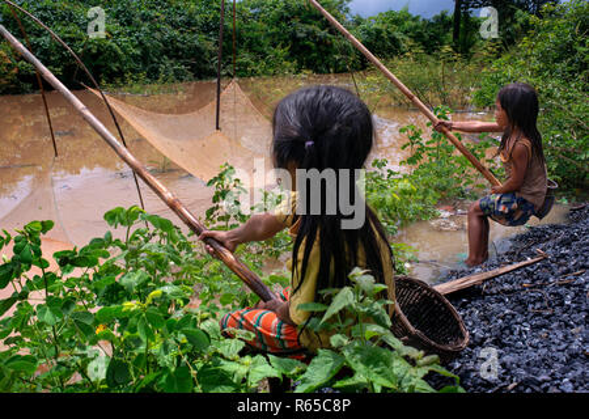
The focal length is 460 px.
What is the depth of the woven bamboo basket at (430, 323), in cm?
168.6
